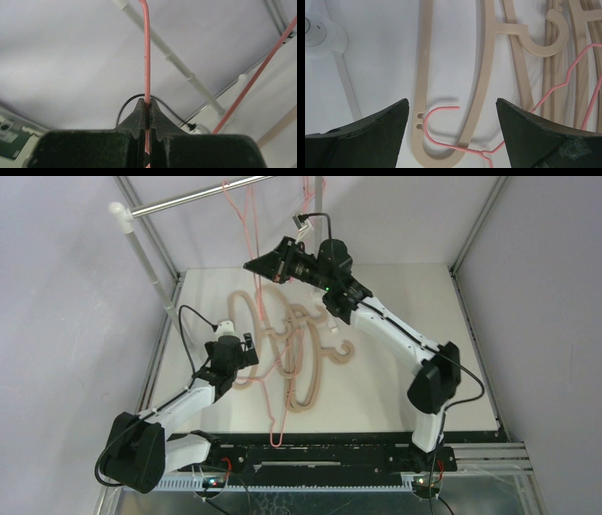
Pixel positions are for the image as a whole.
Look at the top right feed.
Q: How far are the tips of the gripper jaws from the pink hook @ [442, 107]?
A: 3.1in.
